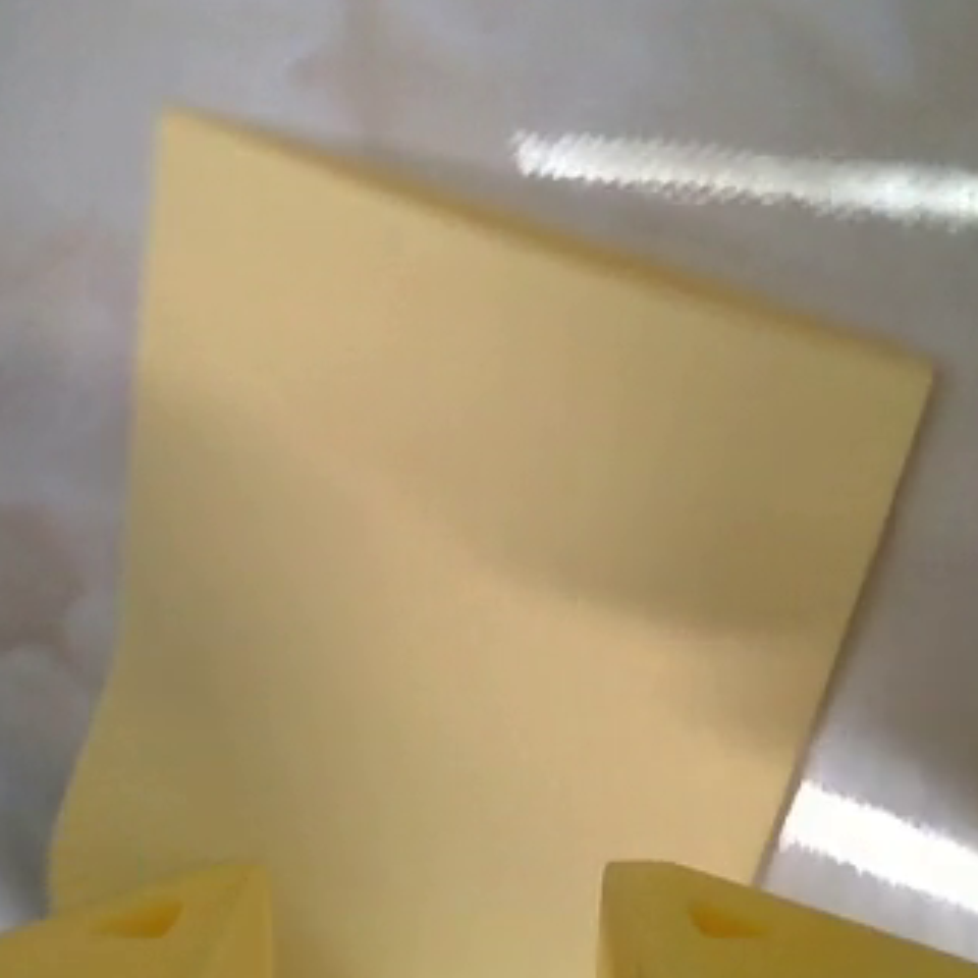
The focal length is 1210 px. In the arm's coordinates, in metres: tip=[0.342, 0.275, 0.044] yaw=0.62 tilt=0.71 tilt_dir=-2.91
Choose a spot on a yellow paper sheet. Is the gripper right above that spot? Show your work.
Yellow paper sheet: at (508, 511)
Where the gripper would land: (647, 764)
Error right in the picture: about -0.016 m
Error up in the picture: about 0.024 m
Picture right, in the arm's axes = (cos(yaw), sin(yaw)) = (cos(0.62), sin(0.62)) = (0.814, 0.581)
Picture up, in the arm's axes = (-sin(yaw), cos(yaw)) = (-0.581, 0.814)
Move = error right * picture right + error up * picture up = -0.016 * (0.814, 0.581) + 0.024 * (-0.581, 0.814) = (-0.027, 0.010) m
New position = tip + move = (0.342, 0.275) + (-0.027, 0.010) = (0.315, 0.285) m
Length of the move = sqrt((-0.027)^2 + 0.010^2) = 0.029 m
Lined up (within 0.02 m)? 0.029 >= 0.02, so no
